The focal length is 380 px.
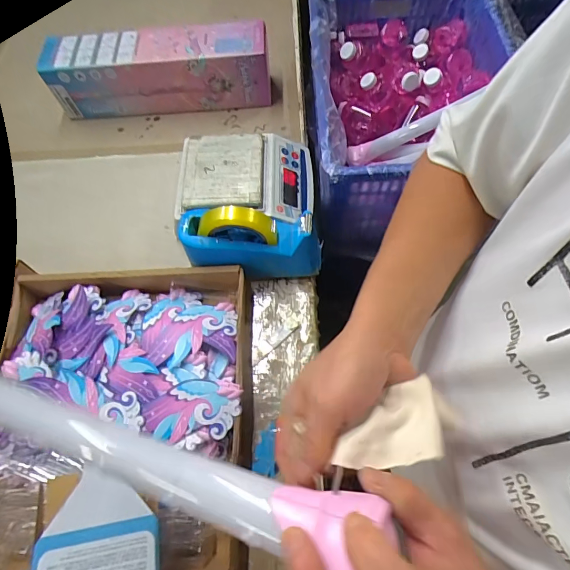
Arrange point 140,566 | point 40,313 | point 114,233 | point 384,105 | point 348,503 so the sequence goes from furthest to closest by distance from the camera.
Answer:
point 384,105
point 114,233
point 40,313
point 140,566
point 348,503

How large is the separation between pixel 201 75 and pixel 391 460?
0.726 meters

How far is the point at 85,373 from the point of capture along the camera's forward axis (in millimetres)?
503

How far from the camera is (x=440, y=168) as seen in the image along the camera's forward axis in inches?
12.16

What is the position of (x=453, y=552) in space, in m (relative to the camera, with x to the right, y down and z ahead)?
(0.085, 0.135, 0.190)

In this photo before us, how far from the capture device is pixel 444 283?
29.6 cm

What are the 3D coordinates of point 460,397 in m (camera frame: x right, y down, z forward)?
(0.125, 0.080, 0.269)

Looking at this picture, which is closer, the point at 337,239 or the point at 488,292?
the point at 488,292

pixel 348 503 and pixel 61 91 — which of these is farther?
pixel 61 91

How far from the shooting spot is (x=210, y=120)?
0.780 metres

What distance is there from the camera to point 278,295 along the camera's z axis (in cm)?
59.3

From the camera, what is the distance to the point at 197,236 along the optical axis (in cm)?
53.0

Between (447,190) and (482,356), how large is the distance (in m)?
0.136

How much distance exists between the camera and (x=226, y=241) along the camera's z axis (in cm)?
53.5

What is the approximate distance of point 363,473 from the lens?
20.9 cm

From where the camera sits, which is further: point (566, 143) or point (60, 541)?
point (60, 541)

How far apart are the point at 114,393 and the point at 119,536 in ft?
0.639

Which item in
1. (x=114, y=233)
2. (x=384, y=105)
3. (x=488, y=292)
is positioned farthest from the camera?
(x=384, y=105)

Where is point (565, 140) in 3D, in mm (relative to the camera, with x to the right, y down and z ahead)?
(153, -79, 207)

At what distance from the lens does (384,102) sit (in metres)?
0.863

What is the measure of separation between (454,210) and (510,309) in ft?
0.329

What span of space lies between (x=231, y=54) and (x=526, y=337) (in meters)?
0.680

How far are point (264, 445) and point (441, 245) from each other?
353mm
